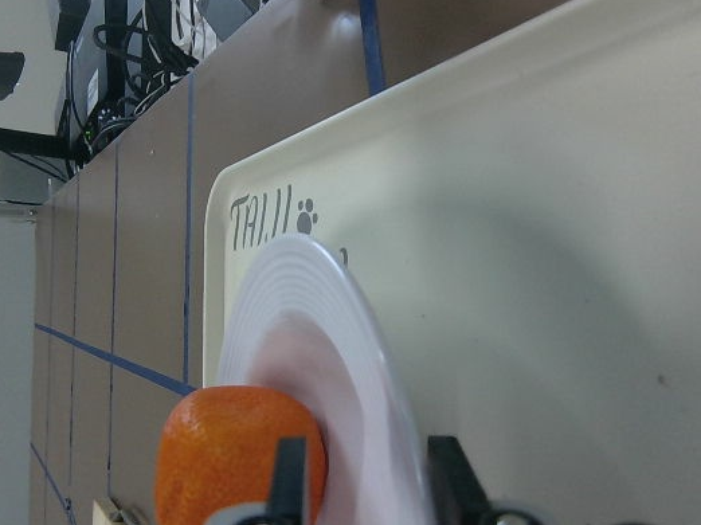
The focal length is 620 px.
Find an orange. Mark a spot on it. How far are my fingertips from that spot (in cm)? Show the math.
Where the fingertips would meet: pixel (365, 474), depth ≈ 16.0 cm
Orange: pixel (230, 465), depth ≈ 20.6 cm
Ahead = object depth - fingertip depth = 20.6 - 16.0 = 4.6 cm
Right of the fingertips ≈ -4.1 cm
Down from the fingertips ≈ 1.3 cm
Straight-line distance = √(ahead² + right² + down²) = √(4.6² + (-4.1)² + 1.3²) = 6.3 cm
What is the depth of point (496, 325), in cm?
19.9
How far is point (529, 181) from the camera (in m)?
0.189
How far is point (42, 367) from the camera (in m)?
1.156
